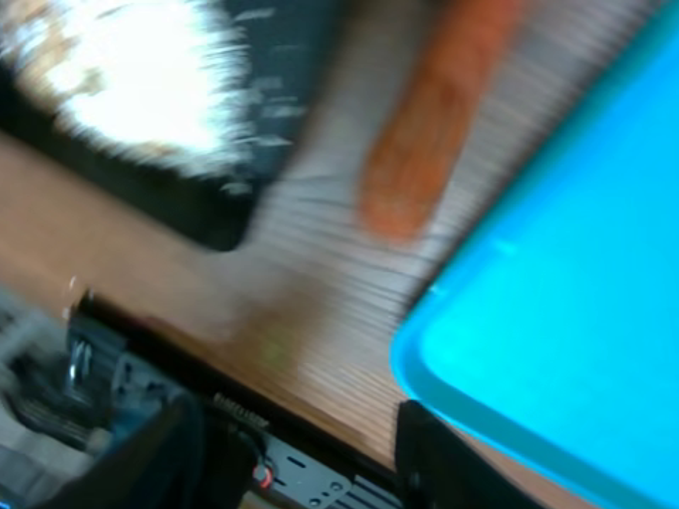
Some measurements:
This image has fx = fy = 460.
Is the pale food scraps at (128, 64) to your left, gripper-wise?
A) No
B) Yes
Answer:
B
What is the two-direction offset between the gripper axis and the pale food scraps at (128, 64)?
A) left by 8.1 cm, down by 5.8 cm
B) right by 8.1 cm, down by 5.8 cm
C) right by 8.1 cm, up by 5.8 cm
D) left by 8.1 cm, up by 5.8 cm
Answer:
D
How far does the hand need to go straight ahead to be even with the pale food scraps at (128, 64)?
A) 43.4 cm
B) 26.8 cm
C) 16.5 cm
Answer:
C
